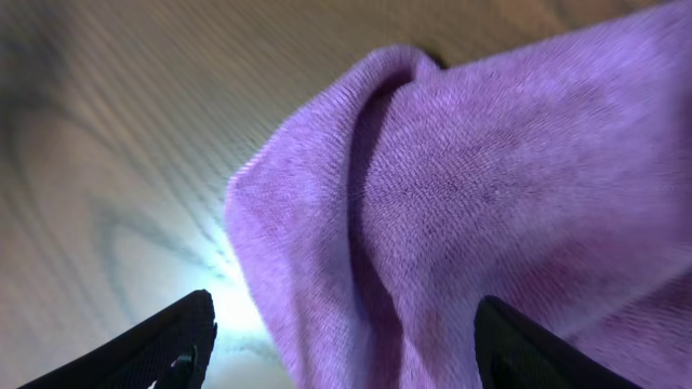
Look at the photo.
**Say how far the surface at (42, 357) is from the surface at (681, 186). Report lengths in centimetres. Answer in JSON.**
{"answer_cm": 34.5}

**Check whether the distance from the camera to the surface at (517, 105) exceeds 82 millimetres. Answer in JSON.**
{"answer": true}

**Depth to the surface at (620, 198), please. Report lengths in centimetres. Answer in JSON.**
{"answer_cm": 13.1}

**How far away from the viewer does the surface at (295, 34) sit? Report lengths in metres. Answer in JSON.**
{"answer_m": 0.177}

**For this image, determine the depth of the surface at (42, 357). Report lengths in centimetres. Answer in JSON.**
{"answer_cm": 22.0}

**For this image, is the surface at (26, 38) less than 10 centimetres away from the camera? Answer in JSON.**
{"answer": false}

